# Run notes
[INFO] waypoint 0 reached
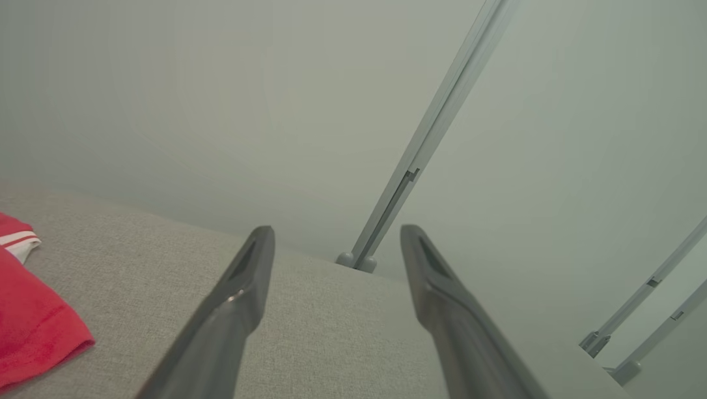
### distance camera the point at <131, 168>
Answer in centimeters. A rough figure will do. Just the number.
62

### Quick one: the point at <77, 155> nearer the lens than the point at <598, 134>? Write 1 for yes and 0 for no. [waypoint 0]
1

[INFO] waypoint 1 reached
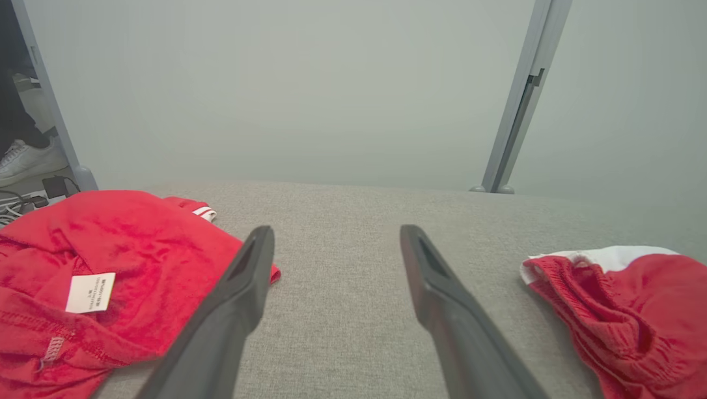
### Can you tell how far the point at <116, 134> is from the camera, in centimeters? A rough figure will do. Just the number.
69

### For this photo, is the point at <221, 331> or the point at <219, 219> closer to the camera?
point at <221, 331>

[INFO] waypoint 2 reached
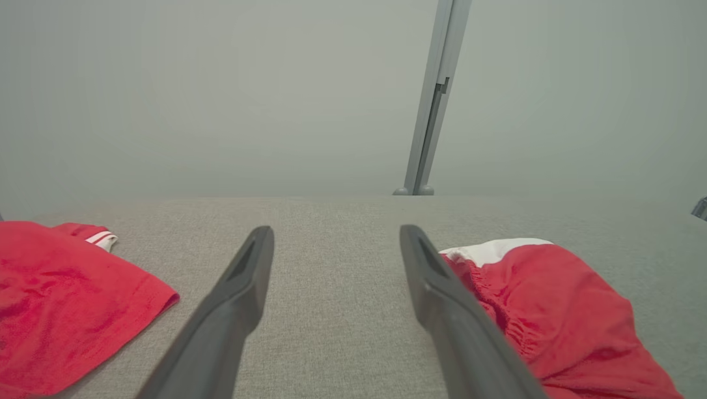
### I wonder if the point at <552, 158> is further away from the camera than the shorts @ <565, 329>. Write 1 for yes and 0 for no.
1

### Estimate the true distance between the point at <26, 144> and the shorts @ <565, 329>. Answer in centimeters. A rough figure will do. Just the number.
92

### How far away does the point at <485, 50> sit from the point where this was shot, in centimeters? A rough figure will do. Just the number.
70

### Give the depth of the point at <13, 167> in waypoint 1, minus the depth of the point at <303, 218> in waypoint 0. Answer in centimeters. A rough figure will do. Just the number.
40

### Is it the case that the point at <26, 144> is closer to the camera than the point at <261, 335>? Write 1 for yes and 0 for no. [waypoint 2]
0

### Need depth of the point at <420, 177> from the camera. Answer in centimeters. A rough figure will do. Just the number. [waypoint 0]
78

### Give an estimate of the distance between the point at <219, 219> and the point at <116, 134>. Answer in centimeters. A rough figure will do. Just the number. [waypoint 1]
54

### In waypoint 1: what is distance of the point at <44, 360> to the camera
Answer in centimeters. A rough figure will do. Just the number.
17

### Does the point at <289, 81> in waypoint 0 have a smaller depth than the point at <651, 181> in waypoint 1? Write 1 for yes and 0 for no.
1

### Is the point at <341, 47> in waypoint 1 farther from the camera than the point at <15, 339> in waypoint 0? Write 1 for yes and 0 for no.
1

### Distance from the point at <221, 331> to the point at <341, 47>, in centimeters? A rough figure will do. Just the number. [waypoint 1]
64

